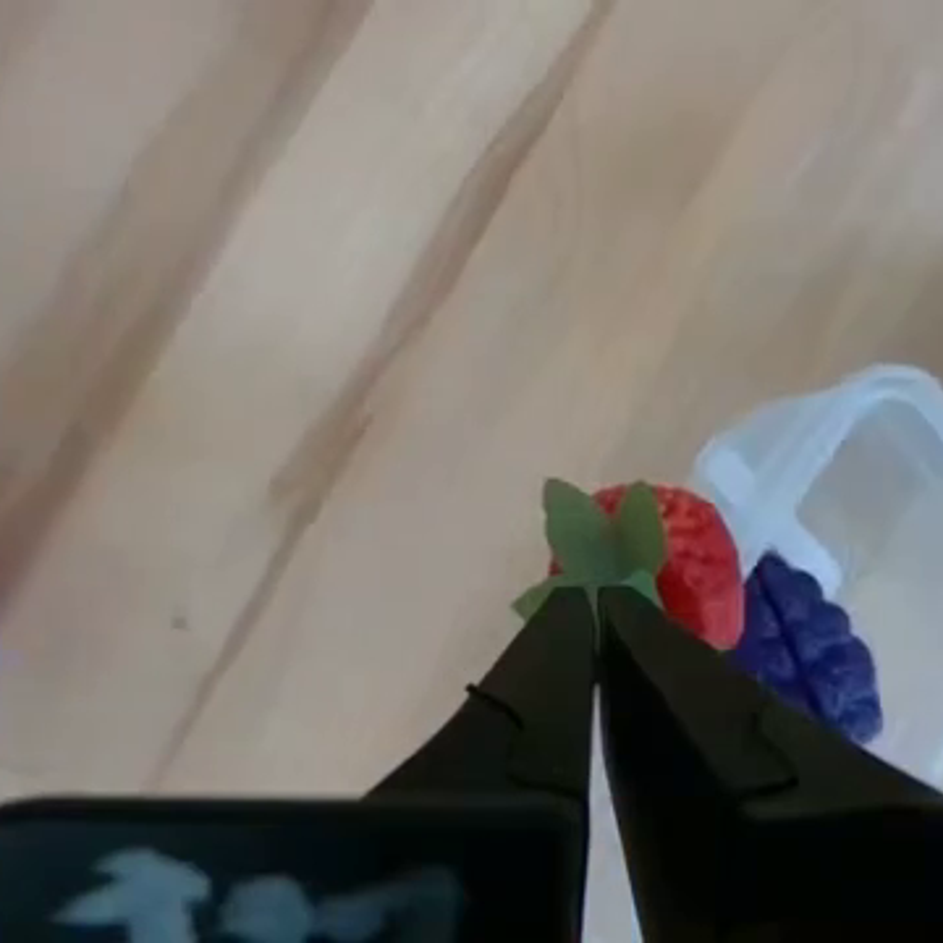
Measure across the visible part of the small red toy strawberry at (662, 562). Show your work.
True size ≈ 3.0 cm
Edge pixels: (548, 543), (740, 575)
Apparent size = √((740 − 548)² + (575 − 543)²) = 195 px
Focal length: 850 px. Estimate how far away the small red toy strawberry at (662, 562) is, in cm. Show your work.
Distance from the camera = focal length × true size / apparent size = 850 × 3.0 / 195 = 13.1 cm
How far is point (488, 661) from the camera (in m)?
0.229
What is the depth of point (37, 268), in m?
0.158
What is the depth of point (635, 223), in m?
0.217
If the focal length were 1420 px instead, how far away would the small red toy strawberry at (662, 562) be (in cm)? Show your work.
Distance from the camera = focal length × true size / apparent size = 1420 × 3.0 / 195 = 21.8 cm
